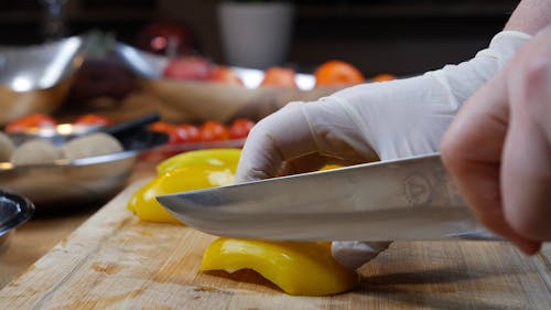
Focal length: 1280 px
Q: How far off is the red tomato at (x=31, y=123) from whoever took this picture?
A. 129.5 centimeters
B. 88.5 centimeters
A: A
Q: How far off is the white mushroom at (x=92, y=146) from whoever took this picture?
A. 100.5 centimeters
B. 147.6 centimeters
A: A
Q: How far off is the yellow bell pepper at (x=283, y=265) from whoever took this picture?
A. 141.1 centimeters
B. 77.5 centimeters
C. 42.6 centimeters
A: B
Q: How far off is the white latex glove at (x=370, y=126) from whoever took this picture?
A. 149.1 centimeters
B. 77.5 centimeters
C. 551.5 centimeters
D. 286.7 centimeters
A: B
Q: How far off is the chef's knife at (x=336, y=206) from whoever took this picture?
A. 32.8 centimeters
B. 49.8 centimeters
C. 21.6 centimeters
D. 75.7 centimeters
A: D
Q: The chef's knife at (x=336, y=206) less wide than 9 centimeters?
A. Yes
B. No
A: A
